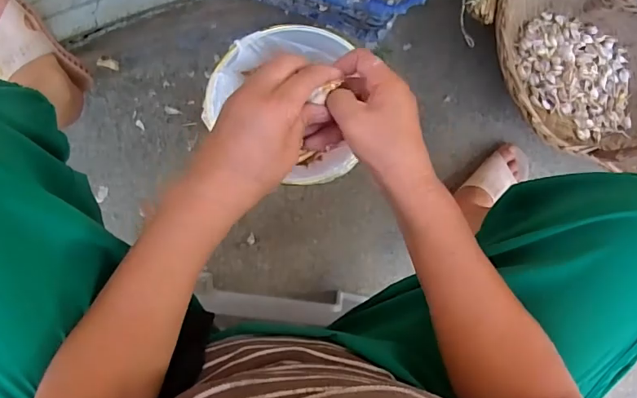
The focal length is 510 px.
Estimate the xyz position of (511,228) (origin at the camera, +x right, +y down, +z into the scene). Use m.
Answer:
(0.185, 0.024, 0.462)

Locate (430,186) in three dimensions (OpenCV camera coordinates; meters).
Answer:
(0.083, -0.011, 0.373)

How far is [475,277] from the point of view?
0.36 metres

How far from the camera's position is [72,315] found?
0.33m

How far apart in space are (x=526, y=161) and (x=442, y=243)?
0.56 meters

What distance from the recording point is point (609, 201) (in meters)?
0.38

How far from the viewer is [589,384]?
14.96 inches

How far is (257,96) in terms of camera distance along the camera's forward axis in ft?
1.14

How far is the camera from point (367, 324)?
1.488ft

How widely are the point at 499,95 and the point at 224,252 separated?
543 millimetres

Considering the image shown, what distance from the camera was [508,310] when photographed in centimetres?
35.8

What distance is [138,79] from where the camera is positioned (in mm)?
783

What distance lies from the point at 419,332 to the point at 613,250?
7.44 inches

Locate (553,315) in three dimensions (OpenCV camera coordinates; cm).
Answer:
(20.0, 9.3, 38.7)

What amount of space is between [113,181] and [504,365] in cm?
66.9

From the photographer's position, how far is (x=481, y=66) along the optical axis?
84.2cm
